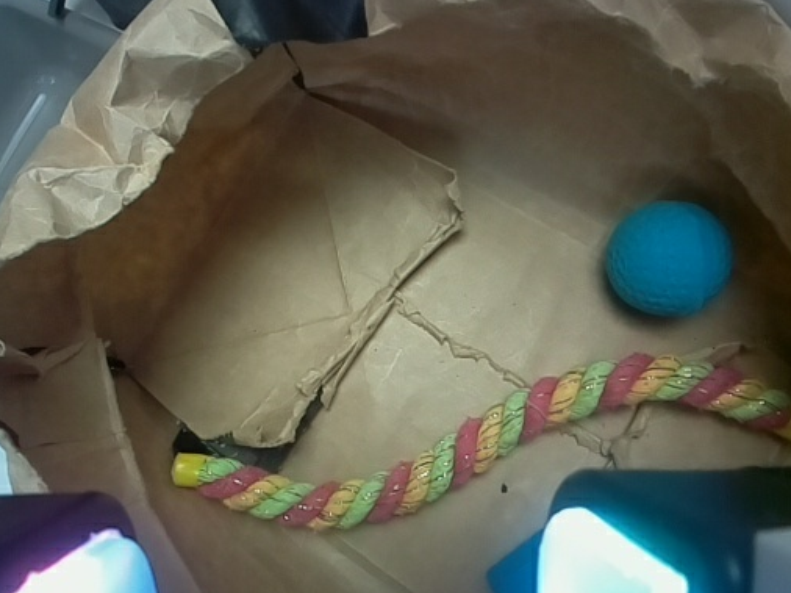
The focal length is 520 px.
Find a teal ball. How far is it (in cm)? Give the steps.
Location: (668, 257)
Opposite edges: (604, 258), (733, 258)
Size in pixels = 733 - 604 = 129 px
Real size ≈ 4.0 cm
Distance from the camera = focal length * real size / size in pixels = 520 * 4.0 / 129 = 16.1 cm
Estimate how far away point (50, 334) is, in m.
0.151
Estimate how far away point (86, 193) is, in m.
0.129
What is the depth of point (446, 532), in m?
0.199
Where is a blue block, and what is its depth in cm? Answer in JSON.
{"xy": [511, 581], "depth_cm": 17.5}
